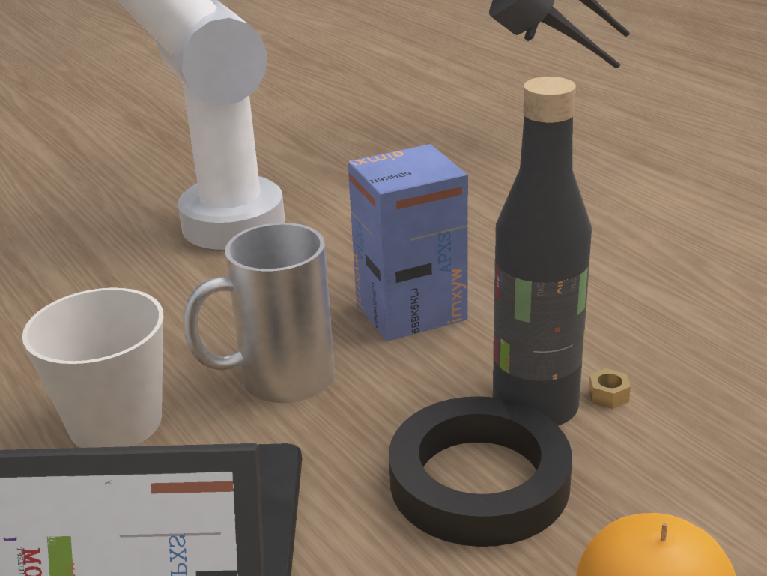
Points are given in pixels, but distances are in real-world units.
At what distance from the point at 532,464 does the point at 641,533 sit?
15.8 cm

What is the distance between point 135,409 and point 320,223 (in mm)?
335

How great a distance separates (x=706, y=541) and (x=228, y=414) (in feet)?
1.131

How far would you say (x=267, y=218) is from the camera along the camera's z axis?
923 millimetres

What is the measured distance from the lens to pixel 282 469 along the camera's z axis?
0.658 metres

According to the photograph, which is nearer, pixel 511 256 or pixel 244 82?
pixel 511 256

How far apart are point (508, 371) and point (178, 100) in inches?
28.49

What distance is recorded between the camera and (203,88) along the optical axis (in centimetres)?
84.5

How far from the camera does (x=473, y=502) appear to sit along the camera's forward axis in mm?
602

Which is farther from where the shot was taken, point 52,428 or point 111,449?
point 52,428

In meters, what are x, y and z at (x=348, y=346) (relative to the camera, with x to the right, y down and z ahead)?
(-0.027, 0.045, 0.787)

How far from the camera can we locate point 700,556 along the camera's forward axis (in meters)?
0.496

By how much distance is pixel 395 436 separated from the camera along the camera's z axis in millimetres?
656

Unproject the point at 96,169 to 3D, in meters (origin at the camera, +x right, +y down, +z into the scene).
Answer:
(-0.304, -0.125, 1.089)

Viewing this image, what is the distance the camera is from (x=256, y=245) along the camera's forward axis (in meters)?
0.733

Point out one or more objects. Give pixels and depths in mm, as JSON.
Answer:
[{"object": "mug", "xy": [273, 313], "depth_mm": 692}, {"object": "cup", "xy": [107, 384], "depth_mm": 653}]

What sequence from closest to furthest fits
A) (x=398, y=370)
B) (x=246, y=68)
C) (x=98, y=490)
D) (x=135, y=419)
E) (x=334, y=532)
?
(x=98, y=490) < (x=334, y=532) < (x=135, y=419) < (x=398, y=370) < (x=246, y=68)

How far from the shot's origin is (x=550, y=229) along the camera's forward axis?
0.621 meters
